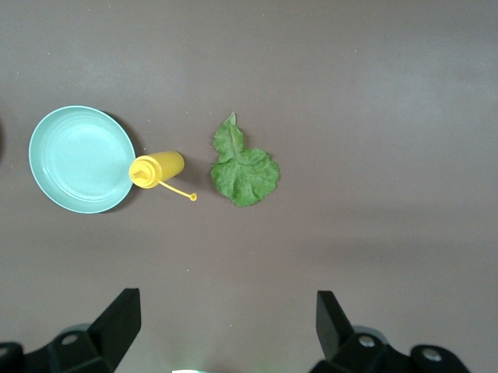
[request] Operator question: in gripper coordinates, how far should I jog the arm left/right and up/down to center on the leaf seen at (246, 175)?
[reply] right 0.6 cm, up 3.7 cm
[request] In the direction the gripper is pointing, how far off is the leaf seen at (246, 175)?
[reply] approx. 40.6 cm
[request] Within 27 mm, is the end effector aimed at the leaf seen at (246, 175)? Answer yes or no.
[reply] no
